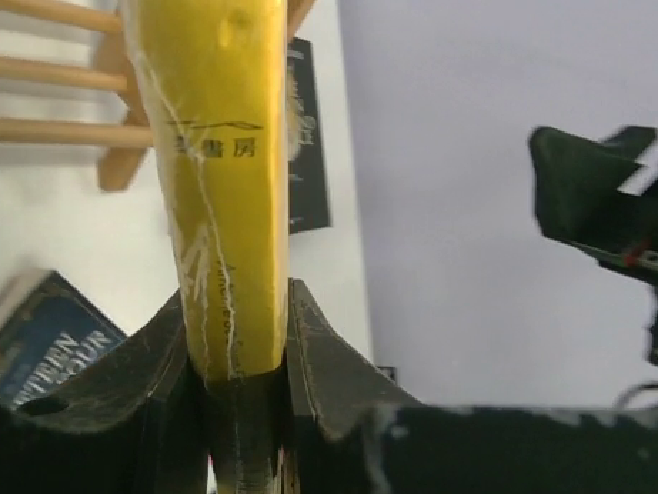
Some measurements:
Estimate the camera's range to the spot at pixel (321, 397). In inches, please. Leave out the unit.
3.1
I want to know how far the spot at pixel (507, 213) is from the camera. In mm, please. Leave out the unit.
813
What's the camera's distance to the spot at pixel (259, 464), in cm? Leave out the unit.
10.4
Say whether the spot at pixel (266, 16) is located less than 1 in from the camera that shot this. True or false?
False
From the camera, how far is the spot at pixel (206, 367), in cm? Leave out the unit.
9.1
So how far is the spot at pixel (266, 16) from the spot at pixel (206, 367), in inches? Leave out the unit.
2.1
